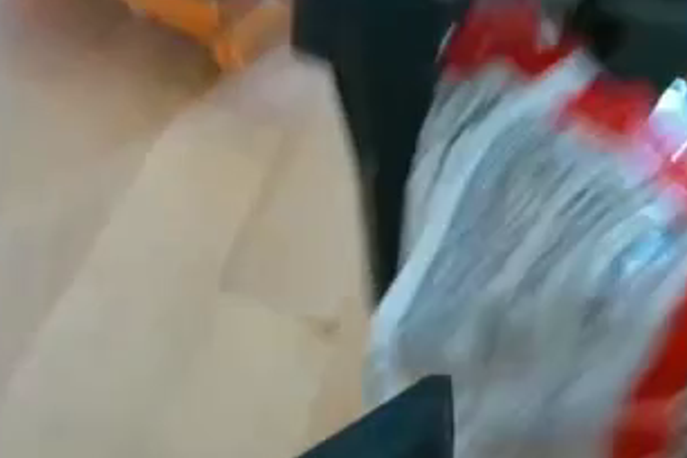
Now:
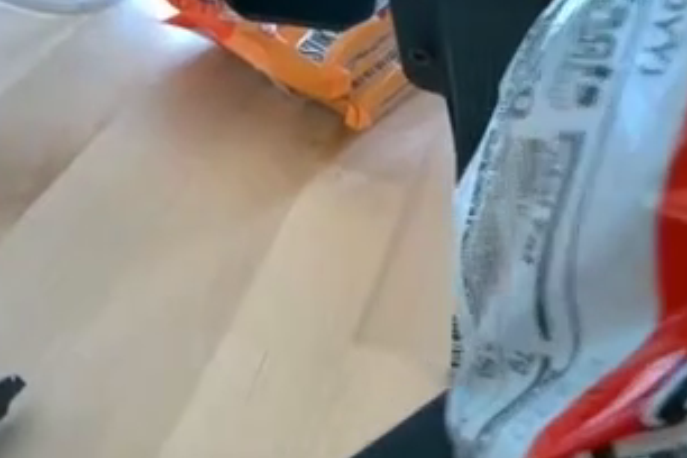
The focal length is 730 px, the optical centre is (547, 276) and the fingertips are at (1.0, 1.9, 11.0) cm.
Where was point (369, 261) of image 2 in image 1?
[239, 206]
